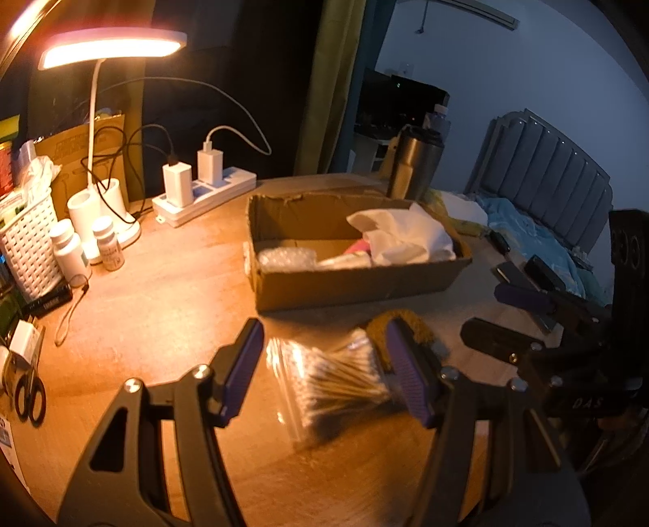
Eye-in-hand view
What's the distance from my viewpoint to pixel (476, 375)?

Estimated at 8.4 inches.

Depth reading at pixel (309, 125)?

About 33.2 inches from the camera.

Q: distance between pixel (488, 232) and pixel (309, 125)?

My estimate is 28.5 inches.

How far is pixel (476, 375) away from pixel (443, 268)?

~5.1 inches

what's the real distance pixel (367, 333) to pixel (488, 179)

~82.9 inches

Tell me how far into the scene pixel (443, 268) sits, measured from the camera.

Depth: 10.2 inches.

How far back from the lens is pixel (367, 333)?

About 8.5 inches.

